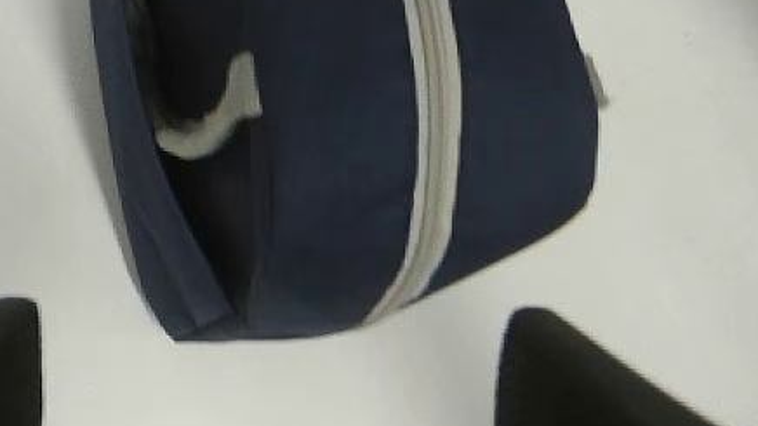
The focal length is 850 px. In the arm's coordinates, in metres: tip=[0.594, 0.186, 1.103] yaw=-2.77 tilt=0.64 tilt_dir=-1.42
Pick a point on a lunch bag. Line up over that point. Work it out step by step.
Lunch bag: pixel (352, 63)
Spot straight below the gripper: (167, 396)
Error right in the image ≈ 0.043 m
Error up in the image ≈ 0.098 m
Image right, in the arm's axes = (cos(yaw), sin(yaw)) = (cos(-2.77), sin(-2.77)) = (-0.932, -0.363)
Image up, in the arm's axes = (-sin(yaw), cos(yaw)) = (0.363, -0.932)
Move = error right * image right + error up * image up = 0.043 * (-0.932, -0.363) + 0.098 * (0.363, -0.932) = (-0.005, -0.107) m
Goal = tip + move = (0.594, 0.186) + (-0.005, -0.107) = (0.589, 0.079) m
Length of the move = sqrt((-0.005)^2 + (-0.107)^2) = 0.107 m
Lined up before moving (within 0.02 m)? 0.107 >= 0.02, so no
